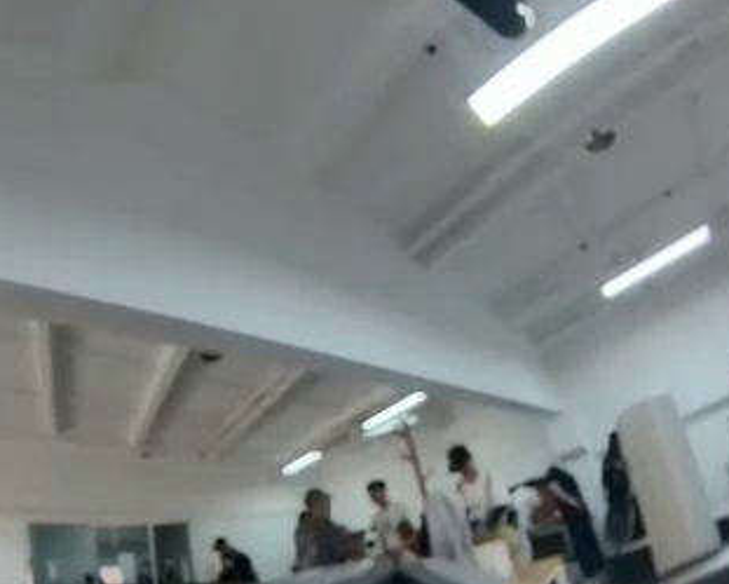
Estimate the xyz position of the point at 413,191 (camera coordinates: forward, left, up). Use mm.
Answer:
(3142, -419, 891)

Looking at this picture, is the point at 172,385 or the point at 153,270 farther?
the point at 172,385

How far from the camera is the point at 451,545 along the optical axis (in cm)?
113.6

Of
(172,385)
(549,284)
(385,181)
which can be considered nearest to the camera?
(385,181)

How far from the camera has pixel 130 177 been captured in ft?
5.71

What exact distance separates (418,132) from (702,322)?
4404mm

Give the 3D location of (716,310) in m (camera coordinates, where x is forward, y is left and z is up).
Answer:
(3.541, -4.676, 0.054)

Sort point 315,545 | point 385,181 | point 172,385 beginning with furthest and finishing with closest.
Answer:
point 172,385 > point 385,181 > point 315,545

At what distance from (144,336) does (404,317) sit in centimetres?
176.7

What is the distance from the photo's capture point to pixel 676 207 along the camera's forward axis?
11.227 ft

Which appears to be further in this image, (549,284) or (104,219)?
(549,284)

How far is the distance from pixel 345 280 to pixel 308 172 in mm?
1010

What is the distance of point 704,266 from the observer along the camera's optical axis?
12.609 ft

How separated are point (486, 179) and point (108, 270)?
2759 mm

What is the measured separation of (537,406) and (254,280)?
340.4 centimetres

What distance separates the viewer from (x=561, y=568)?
66.70 inches

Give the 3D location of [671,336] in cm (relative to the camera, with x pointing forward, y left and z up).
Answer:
(381.5, -413.2, -37.2)

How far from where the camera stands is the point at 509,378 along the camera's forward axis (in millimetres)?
3457

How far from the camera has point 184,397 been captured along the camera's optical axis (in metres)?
4.83

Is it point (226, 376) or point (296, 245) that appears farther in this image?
point (226, 376)

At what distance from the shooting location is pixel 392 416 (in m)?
5.00

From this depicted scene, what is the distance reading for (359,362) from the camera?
2026 mm

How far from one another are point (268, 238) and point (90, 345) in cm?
323.4
